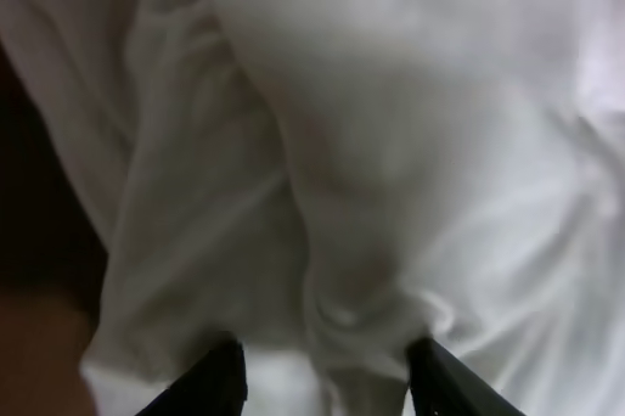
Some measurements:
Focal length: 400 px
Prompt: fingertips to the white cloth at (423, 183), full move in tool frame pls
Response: Right: 2.9 cm, then up: 3.0 cm, then forward: 4.1 cm

